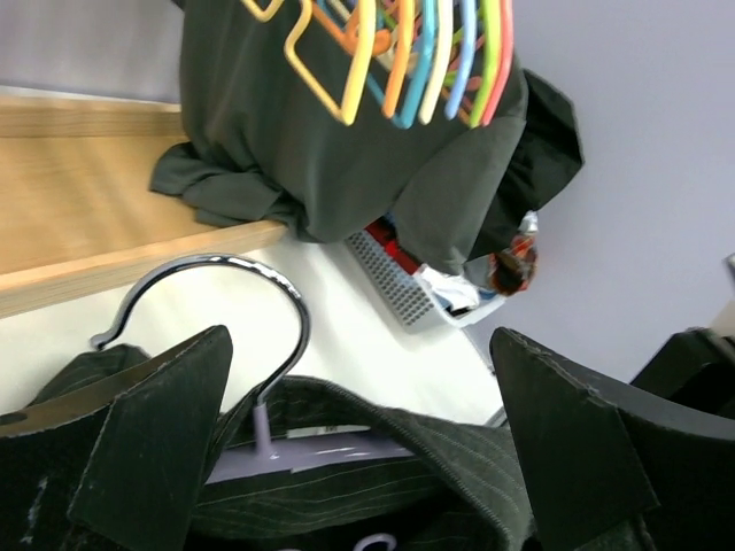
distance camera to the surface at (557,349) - 84 cm.
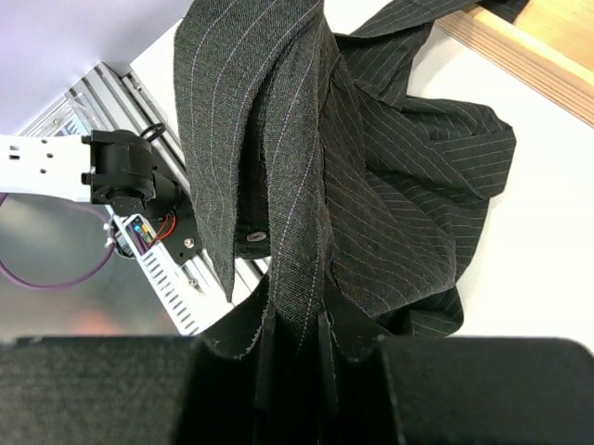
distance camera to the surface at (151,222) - 53 cm.
